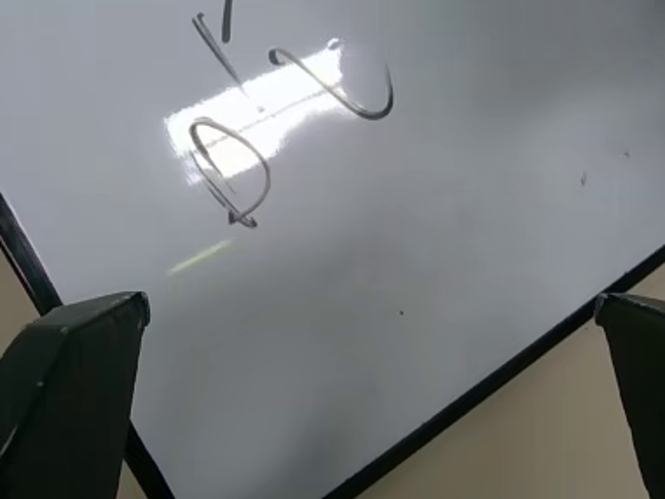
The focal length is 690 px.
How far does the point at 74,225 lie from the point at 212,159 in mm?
34

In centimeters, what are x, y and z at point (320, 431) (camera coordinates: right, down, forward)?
(-0.3, 4.3, 16.0)

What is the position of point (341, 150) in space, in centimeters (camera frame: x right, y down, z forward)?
(0.2, -2.4, 17.1)

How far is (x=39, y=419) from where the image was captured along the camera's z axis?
0.066m

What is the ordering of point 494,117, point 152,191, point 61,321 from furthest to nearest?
point 494,117 > point 152,191 > point 61,321

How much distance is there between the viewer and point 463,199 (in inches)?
7.17

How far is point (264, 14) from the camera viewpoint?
16.7 centimetres

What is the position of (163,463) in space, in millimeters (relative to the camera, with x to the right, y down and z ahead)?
(-37, 46, 147)

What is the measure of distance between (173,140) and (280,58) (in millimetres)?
34

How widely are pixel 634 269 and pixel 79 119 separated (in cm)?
15.5

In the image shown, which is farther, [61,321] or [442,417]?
[442,417]

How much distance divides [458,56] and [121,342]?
12.9cm

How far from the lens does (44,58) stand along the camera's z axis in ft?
0.486

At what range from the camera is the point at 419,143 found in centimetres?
17.9

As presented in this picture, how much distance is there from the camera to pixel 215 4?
16.3cm

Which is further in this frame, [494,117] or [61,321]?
[494,117]

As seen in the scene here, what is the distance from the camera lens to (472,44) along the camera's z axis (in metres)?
0.188

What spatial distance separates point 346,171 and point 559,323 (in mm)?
73

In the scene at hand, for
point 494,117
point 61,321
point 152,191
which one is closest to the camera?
point 61,321

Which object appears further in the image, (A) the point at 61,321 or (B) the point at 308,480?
(B) the point at 308,480

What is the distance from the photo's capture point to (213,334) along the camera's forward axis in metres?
0.154

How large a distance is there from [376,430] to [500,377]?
3.7 centimetres

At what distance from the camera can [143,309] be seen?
0.112 meters
